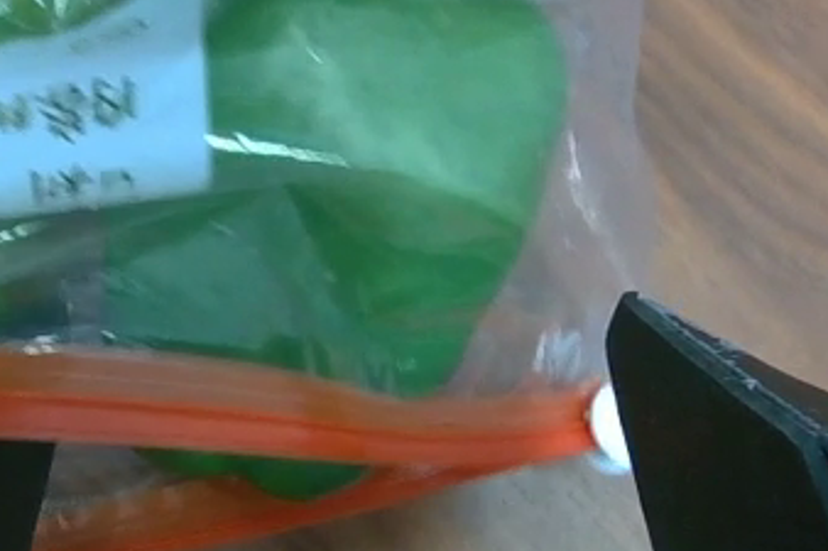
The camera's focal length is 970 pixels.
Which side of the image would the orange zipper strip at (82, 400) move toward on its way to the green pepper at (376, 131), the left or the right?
right
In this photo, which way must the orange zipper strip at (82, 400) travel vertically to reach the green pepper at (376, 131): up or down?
up
